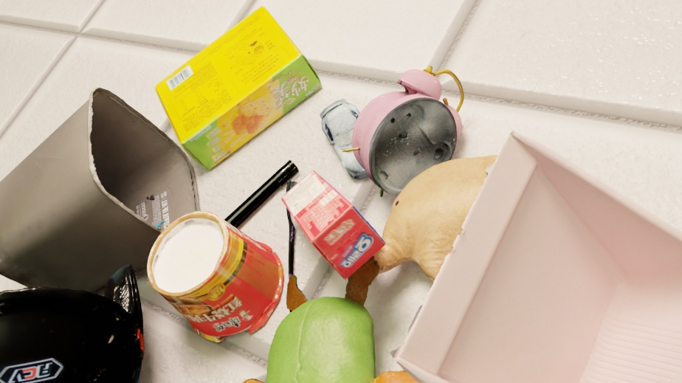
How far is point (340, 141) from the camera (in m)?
0.845
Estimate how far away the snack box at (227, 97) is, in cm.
98.5
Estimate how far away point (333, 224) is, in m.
0.711
